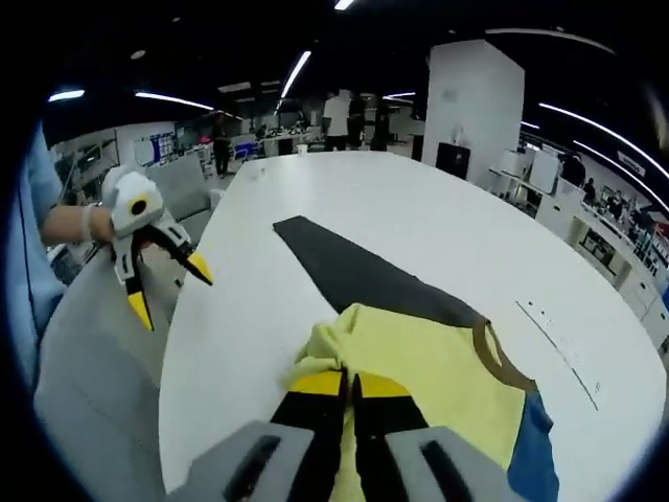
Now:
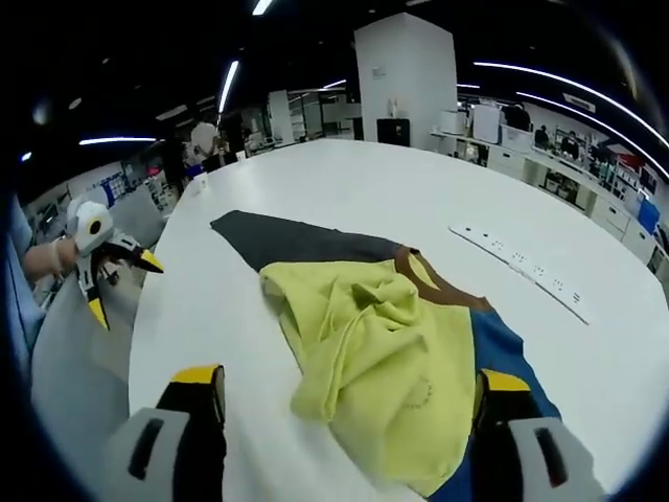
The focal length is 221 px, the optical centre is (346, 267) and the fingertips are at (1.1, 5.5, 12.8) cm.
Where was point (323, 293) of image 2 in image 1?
[399, 350]
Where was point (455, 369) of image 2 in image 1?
[500, 444]
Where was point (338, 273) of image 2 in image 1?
[420, 333]
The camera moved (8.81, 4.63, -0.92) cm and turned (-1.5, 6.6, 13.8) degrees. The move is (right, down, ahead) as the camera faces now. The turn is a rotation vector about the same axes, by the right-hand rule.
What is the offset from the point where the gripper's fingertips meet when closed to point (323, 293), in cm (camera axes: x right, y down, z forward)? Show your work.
In image 1: (399, 350)
Lens distortion: too large to triangulate
Estimated depth ≈ 23.0 cm
Right of the camera = (x − centre x) × depth ÷ focal length = (323 − 346) × 23.0 ÷ 221 = -2.4 cm
Down from the camera = (y − centre y) × depth ÷ focal length = (293 − 267) × 23.0 ÷ 221 = 2.7 cm
From the fingertips = (right, down, depth) − fingertips = (-2.4, 2.7, 23.0) − (1.1, 5.5, 12.8) = (-3.5, -2.8, 10.2) cm
Would the fingertips close on that exact spot? no
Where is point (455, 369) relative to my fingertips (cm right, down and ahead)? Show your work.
In image 1: (500, 444)
Lens distortion: too large to triangulate
Estimated depth ≈ 16.2 cm
Right of the camera ≈ 9.6 cm
Down from the camera ≈ 9.0 cm
From the fingertips = (right, down, depth) − fingertips = (9.6, 9.0, 16.2) − (1.1, 5.5, 12.8) = (8.5, 3.5, 3.4) cm
Would the fingertips close on that exact spot? no
